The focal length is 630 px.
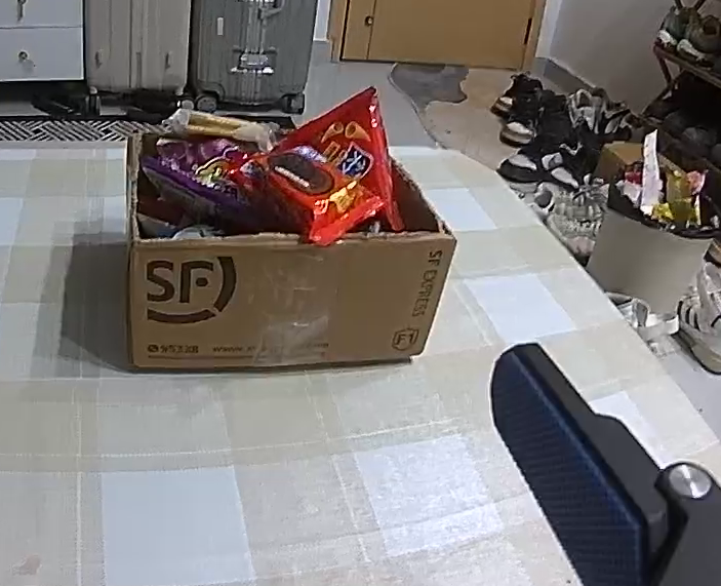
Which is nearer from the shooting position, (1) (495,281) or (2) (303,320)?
(2) (303,320)

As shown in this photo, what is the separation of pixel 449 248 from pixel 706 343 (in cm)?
131.9

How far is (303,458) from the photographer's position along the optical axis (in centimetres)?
39.2

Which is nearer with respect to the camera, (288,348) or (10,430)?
(10,430)

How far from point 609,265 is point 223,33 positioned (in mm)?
1414

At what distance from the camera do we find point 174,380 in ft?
1.378

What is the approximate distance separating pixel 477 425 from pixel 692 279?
1.167 metres

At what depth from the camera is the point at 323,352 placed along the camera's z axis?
1.473 ft

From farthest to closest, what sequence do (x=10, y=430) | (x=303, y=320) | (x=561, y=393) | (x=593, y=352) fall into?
(x=593, y=352), (x=303, y=320), (x=10, y=430), (x=561, y=393)

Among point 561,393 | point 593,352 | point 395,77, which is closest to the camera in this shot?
point 561,393

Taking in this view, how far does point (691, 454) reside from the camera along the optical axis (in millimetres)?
440

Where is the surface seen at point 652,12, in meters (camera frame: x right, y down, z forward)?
(1.376, -1.160, 2.416)

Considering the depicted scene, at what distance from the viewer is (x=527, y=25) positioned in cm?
311.9

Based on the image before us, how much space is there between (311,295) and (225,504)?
147mm

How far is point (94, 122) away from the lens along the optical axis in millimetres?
1918

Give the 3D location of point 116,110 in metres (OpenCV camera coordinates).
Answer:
(-0.845, -0.625, 1.998)

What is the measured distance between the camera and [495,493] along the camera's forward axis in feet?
1.293

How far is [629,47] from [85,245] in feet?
9.187

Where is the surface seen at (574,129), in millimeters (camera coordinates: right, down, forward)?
(832, -578, 2241)

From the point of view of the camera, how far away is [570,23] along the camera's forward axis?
9.902 ft

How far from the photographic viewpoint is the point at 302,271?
1.318ft

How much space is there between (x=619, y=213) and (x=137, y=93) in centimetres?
159.8

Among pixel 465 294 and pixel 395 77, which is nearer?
pixel 465 294
